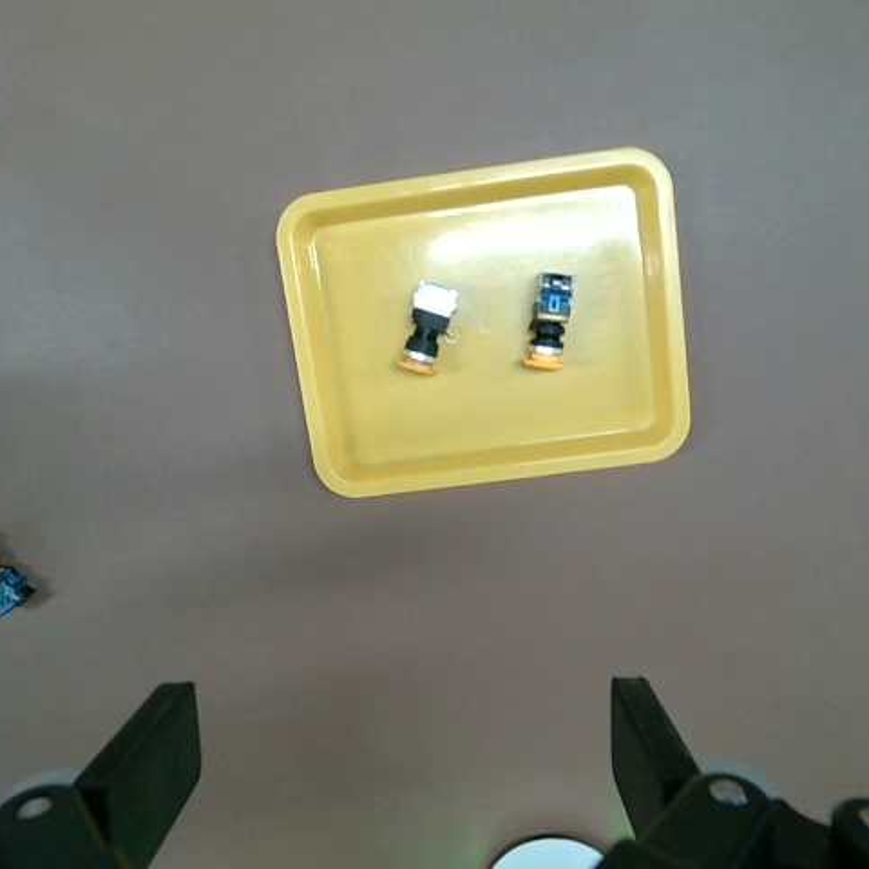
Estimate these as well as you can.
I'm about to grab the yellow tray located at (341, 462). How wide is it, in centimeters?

Approximately 33.6 centimeters

